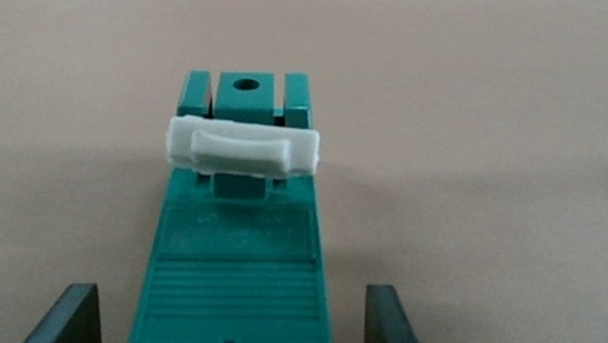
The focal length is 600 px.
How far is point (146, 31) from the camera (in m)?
0.369
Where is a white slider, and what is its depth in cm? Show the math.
Pixel: (206, 146)
Edges: (168, 141), (317, 158)
Size in the image = sqrt((317 - 168)^2 + (158 - 141)^2) = 150 px
Actual size: about 3.8 cm
Distance from the camera = focal length * actual size / size in the image = 600 * 3.8 / 150 = 15.2 cm
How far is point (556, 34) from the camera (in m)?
0.392
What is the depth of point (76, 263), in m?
0.185
